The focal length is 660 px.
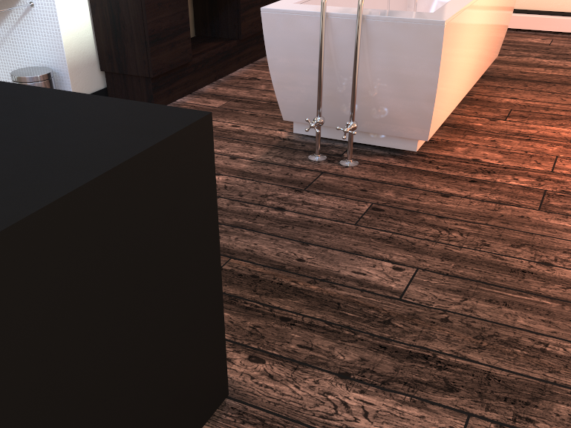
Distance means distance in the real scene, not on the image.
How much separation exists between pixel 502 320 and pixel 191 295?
1.07 m

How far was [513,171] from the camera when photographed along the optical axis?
299 centimetres

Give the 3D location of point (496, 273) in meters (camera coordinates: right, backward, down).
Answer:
(0.70, -2.23, 0.20)

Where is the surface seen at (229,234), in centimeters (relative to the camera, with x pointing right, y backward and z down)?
(-21, -246, 8)

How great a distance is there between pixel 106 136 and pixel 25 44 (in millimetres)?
2798

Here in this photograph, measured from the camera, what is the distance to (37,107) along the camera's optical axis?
129cm

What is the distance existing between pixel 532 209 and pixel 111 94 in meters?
2.41

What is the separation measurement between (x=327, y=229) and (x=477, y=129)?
4.54 ft

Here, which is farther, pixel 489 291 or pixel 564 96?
pixel 564 96

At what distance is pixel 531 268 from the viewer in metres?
2.26

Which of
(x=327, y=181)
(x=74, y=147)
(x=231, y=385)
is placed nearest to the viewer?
(x=74, y=147)

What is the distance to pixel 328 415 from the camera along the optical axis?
64.5 inches

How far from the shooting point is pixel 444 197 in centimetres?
275

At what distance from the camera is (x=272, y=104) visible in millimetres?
3862

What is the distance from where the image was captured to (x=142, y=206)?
3.67 feet

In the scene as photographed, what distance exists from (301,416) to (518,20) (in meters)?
4.79

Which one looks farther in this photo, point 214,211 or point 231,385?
point 231,385

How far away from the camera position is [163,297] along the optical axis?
1.26 meters

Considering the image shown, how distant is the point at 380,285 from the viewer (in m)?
2.15

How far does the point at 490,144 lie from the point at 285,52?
3.63 feet

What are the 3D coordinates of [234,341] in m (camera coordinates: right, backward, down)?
(-0.15, -1.89, 0.37)

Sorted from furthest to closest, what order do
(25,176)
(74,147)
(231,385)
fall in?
(231,385)
(74,147)
(25,176)

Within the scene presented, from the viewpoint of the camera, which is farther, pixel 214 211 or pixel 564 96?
pixel 564 96
